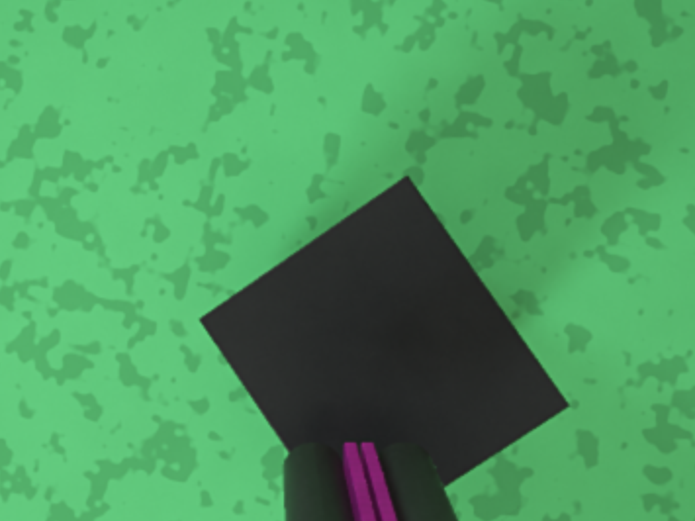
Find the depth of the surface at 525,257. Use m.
0.207 m from the camera.
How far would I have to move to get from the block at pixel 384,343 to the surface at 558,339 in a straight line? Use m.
0.091 m or so.
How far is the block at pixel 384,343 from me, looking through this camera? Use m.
About 0.133 m.
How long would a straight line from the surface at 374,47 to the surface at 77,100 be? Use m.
Close to 0.091 m.
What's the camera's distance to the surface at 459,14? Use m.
It's roughly 0.211 m from the lens.
